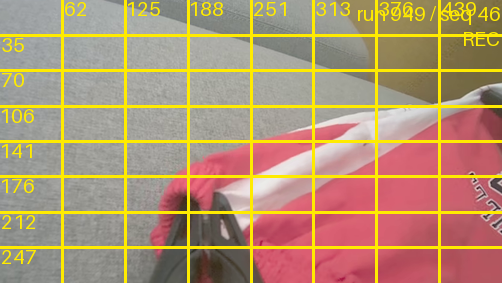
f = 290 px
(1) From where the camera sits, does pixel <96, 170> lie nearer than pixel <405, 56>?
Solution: yes
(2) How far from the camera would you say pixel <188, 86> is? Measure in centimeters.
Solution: 20.4 centimetres
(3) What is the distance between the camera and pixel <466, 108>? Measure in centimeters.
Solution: 27.1 centimetres
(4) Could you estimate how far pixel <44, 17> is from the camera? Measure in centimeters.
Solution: 19.5 centimetres
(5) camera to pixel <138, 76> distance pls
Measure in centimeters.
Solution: 18.8 centimetres
